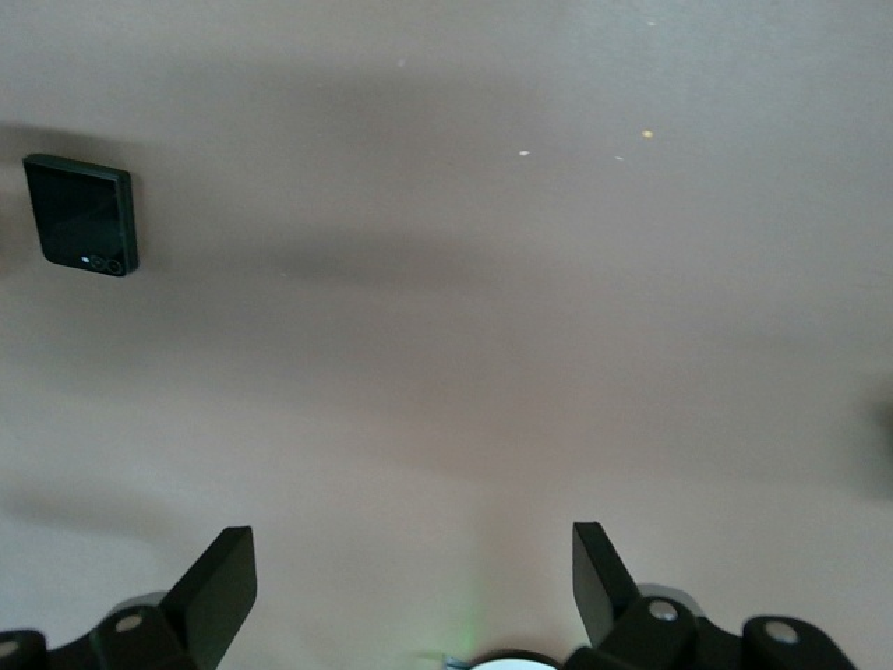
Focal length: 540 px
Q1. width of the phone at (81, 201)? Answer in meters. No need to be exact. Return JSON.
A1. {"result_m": 0.08}

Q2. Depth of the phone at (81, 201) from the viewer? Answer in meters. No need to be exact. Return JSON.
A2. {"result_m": 0.40}

